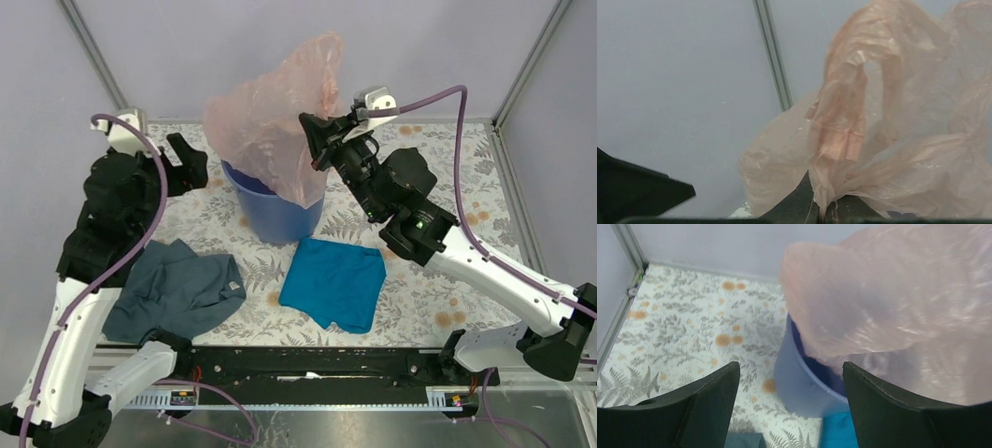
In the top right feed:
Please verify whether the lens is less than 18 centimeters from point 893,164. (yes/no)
yes
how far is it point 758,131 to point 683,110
I'd say 23.6 centimeters.
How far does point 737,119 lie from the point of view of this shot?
82.9 centimeters, roughly.
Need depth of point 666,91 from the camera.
I'd say 68.0 centimeters.
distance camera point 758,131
Approximately 88.8 centimeters.
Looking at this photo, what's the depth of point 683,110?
71.6 centimeters.
